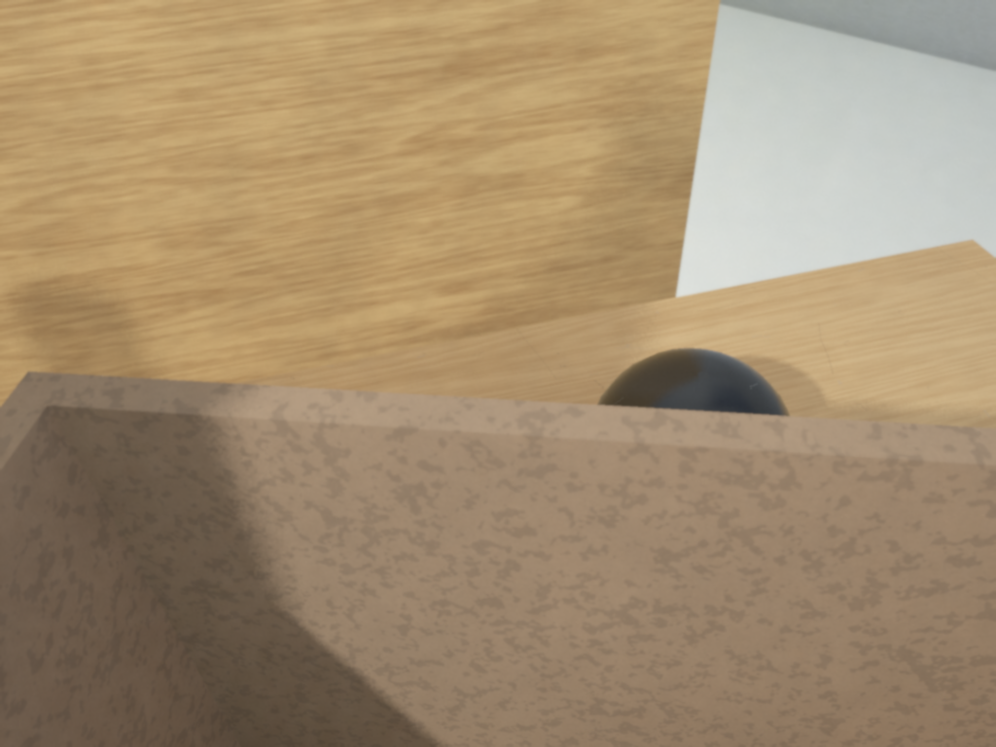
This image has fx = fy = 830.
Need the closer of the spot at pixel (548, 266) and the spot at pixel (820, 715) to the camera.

the spot at pixel (820, 715)

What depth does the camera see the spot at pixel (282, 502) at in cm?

about 12.7 cm

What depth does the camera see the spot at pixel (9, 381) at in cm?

about 58.0 cm

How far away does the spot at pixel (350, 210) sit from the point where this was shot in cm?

about 56.1 cm

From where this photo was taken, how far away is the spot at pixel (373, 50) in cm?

about 49.5 cm

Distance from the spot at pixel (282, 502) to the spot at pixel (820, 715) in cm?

about 10.6 cm

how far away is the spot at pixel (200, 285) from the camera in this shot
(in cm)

about 56.9 cm

